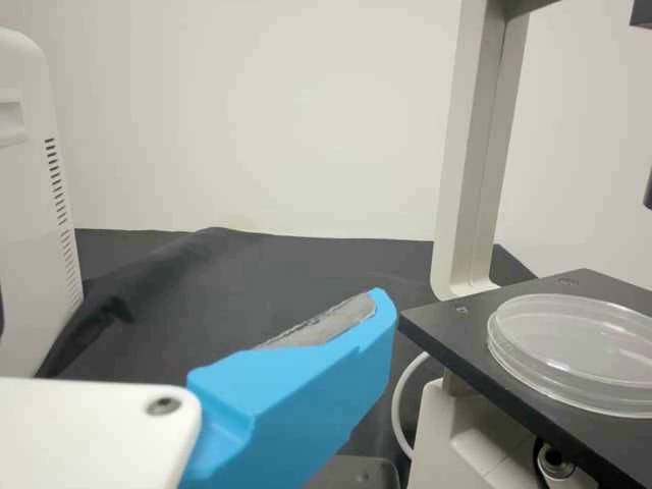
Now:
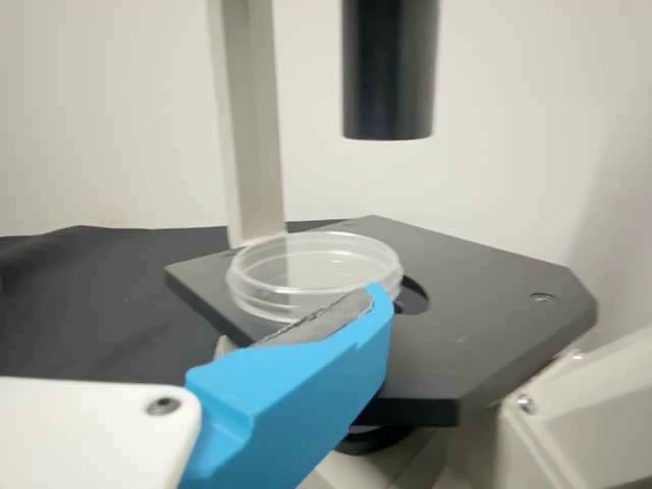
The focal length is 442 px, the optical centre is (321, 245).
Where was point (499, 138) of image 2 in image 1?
out of view
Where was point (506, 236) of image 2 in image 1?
out of view
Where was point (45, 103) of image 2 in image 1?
[202, 112]
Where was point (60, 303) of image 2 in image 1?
[214, 304]
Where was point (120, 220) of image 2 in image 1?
[252, 225]
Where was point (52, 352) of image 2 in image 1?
[217, 354]
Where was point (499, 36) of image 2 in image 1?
out of view
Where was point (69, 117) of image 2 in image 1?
[222, 126]
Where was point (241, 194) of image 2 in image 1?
[458, 238]
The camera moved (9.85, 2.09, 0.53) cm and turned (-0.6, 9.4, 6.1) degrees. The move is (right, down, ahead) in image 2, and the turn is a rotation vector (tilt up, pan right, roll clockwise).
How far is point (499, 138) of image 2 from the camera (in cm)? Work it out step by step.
Match in image 1: out of view, so can't triangulate
Depth by eye ~ 69.6 cm
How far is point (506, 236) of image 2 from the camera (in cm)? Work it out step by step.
Match in image 1: out of view, so can't triangulate
Depth by eye ~ 74.3 cm
